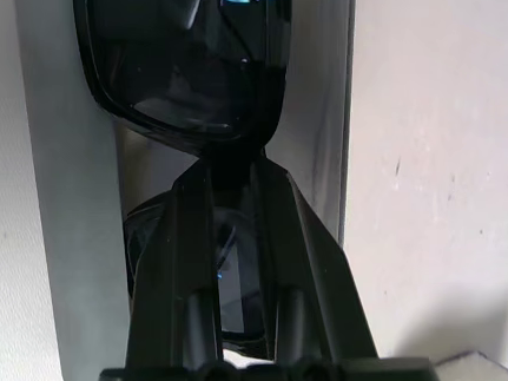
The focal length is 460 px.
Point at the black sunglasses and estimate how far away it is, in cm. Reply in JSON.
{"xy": [185, 44], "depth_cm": 11.6}
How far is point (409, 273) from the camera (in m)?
0.240
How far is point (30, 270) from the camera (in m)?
0.159
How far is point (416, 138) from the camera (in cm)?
21.8
